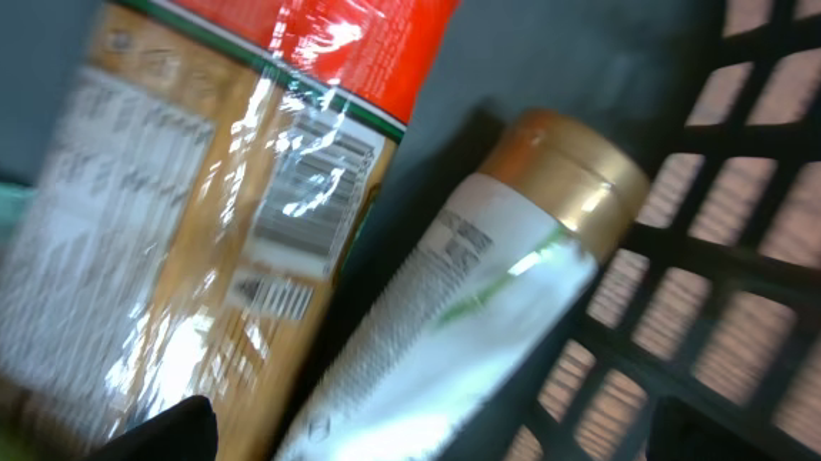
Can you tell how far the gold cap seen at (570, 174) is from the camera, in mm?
Maybe 127 mm.

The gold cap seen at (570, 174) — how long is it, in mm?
Maybe 46 mm.

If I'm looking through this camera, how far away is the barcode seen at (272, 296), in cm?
Its depth is about 12.9 cm.

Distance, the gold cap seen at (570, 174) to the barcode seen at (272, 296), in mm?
It comes to 89 mm.

